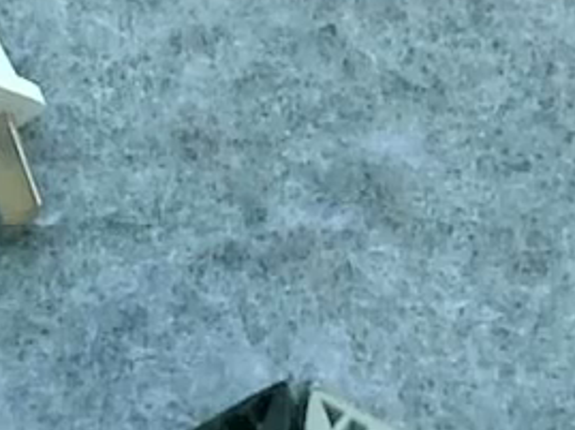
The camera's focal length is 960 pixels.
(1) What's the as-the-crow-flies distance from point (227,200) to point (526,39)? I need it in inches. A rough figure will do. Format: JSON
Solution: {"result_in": 2}
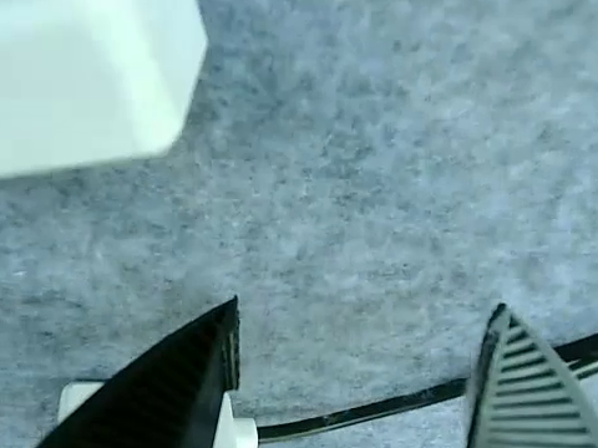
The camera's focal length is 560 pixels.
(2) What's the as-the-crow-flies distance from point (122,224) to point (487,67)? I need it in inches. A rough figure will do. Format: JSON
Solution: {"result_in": 3}
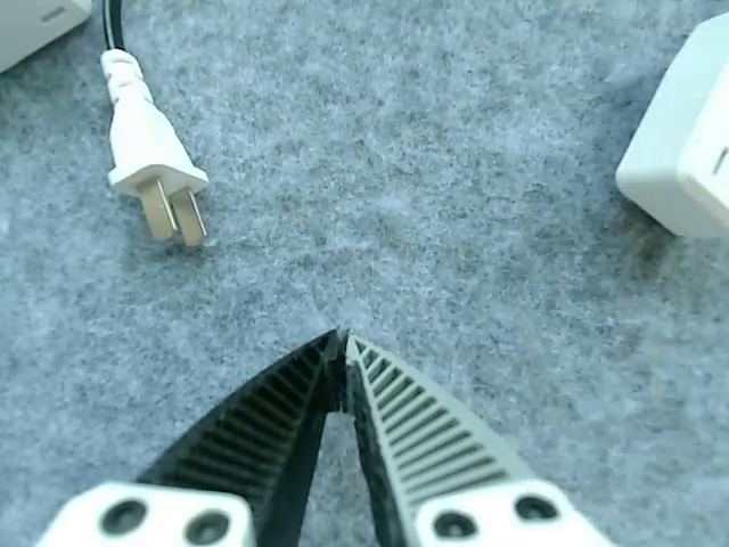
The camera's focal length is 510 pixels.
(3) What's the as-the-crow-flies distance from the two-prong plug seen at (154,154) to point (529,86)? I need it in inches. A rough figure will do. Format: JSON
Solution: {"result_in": 4}
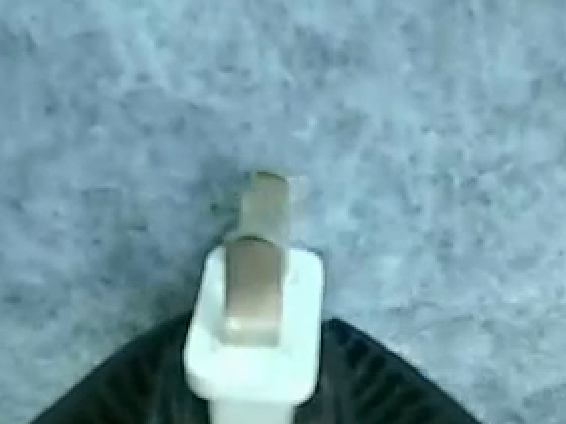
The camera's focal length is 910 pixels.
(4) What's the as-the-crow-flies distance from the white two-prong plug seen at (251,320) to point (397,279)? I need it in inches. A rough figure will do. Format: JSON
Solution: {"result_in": 1}
